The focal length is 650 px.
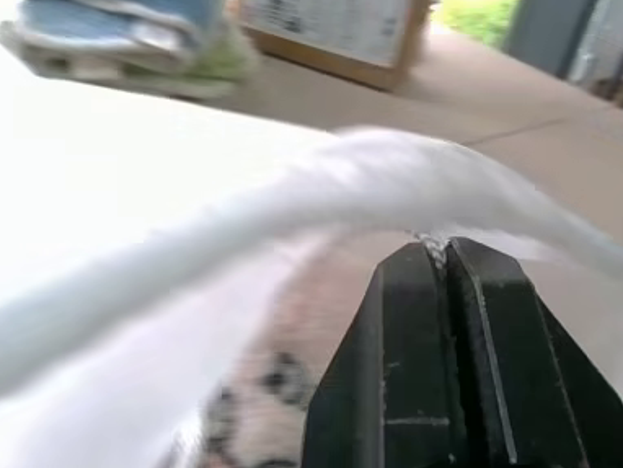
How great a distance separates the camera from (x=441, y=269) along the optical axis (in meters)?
0.088

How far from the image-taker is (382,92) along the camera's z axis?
481 mm

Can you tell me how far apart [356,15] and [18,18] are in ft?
0.708

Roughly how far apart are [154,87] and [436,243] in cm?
30.8

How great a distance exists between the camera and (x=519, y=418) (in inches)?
2.34

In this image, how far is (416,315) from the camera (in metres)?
0.073

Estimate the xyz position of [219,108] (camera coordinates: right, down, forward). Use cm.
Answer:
(-5.4, -7.4, 38.7)

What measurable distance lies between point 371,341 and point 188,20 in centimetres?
32.0

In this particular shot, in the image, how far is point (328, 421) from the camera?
65 mm

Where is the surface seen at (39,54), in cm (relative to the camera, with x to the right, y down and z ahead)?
(-14.3, -9.5, 35.3)

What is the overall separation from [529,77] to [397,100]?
0.212 meters

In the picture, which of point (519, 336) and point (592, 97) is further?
point (592, 97)

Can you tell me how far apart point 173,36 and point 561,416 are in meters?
0.328

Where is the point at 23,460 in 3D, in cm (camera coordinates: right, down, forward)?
(-6.3, 5.0, 15.0)

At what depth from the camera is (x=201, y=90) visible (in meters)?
0.388

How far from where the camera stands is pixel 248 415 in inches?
6.92

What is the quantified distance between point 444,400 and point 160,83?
1.116 ft

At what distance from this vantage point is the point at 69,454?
153 millimetres

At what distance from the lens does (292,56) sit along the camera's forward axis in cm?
48.1
